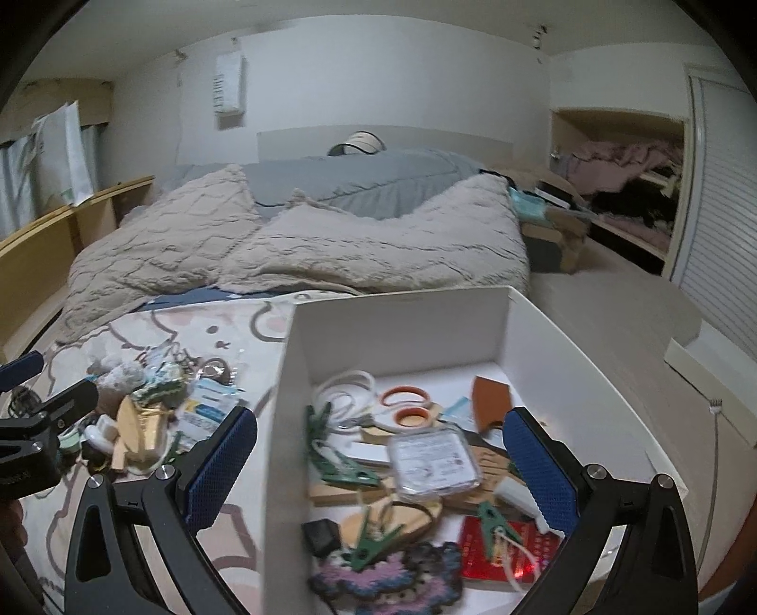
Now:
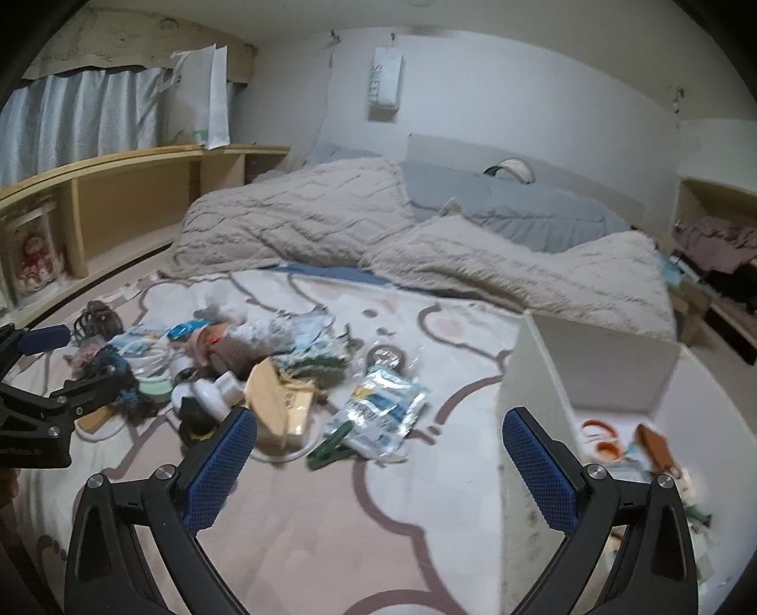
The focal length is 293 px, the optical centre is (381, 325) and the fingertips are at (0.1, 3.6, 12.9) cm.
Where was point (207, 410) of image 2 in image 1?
[97, 448]
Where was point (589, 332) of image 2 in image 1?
[378, 302]
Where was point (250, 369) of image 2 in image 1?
[118, 407]
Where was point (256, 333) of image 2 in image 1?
[116, 379]
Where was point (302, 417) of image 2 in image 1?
[153, 436]
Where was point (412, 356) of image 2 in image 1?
[233, 363]
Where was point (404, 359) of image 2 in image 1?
[227, 367]
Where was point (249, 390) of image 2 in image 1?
[118, 425]
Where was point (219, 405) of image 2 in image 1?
[103, 441]
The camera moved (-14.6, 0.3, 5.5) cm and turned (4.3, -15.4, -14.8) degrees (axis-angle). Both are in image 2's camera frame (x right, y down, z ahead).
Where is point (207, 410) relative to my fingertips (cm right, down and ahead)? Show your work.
Match in image 1: (97, 448)
Lens distortion: too large to triangulate
Depth ≈ 21.3 cm
Right of the camera ≈ -15.0 cm
Down from the camera ≈ 7.3 cm
Offset = (right, down, depth) - fingertips = (-15.0, 7.3, 21.3) - (0.1, 3.6, 12.9) = (-15.1, 3.7, 8.4) cm
If I closed now, would that point be between the fingertips? no
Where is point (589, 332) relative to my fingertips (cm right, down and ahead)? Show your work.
Match in image 1: (378, 302)
Lens distortion: too large to triangulate
Depth ≈ 25.7 cm
Right of the camera ≈ 22.4 cm
Down from the camera ≈ 0.7 cm
Offset = (right, down, depth) - fingertips = (22.4, 0.7, 25.7) - (0.1, 3.6, 12.9) = (22.3, -2.9, 12.8) cm
If I closed now, would that point be between the fingertips? no
